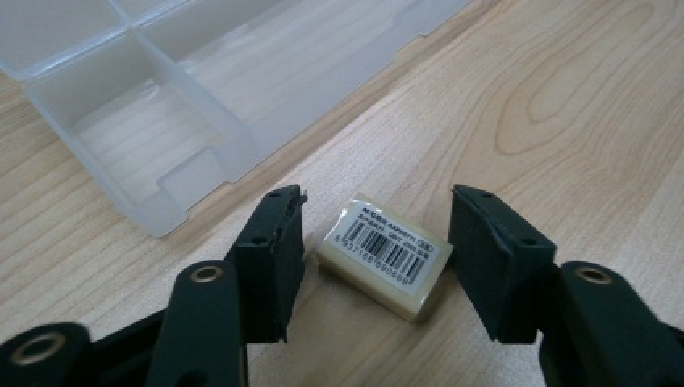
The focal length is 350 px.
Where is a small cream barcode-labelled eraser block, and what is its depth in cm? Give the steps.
Location: (378, 250)
Endpoints: (333, 228), (433, 285)
Size in the image = sqrt((433 - 333)^2 + (285 - 228)^2) = 115 px
Real size: about 3.1 cm
Depth = focal length * real size / size in the image = 350 * 3.1 / 115 = 9.4 cm
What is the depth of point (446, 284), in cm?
10.0
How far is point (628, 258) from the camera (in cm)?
10.8
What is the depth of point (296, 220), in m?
0.085
